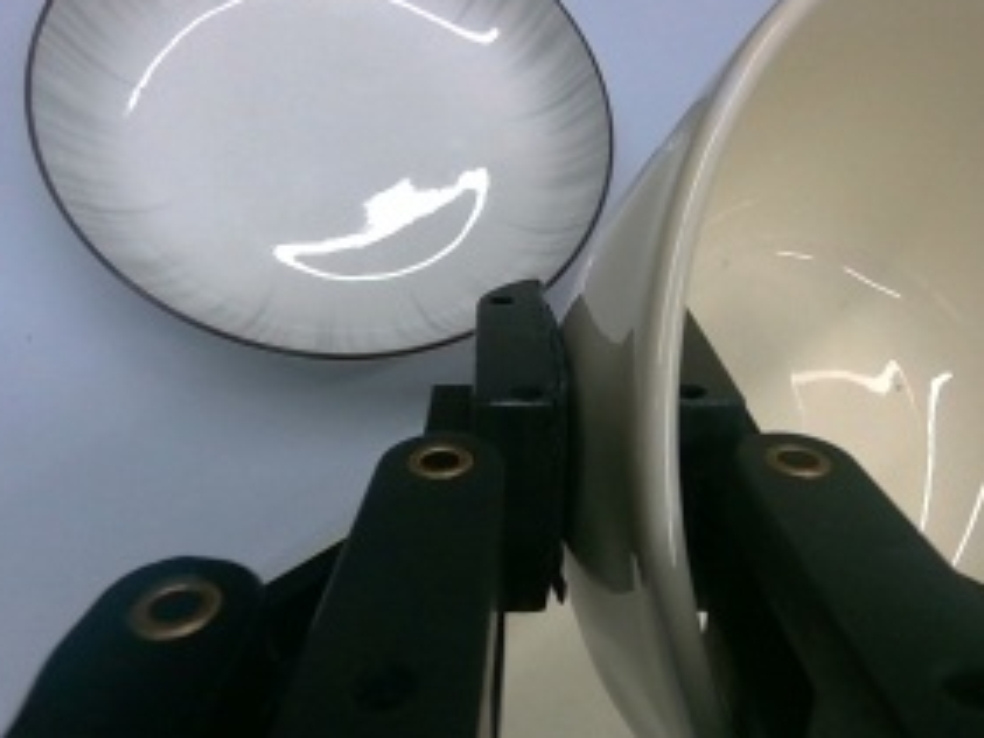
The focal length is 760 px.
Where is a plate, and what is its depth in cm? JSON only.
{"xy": [323, 124], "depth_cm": 26.7}
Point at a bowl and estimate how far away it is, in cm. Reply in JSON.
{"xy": [933, 145], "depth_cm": 12.8}
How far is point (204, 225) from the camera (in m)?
0.241
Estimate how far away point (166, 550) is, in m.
0.214
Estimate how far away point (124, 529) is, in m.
0.213
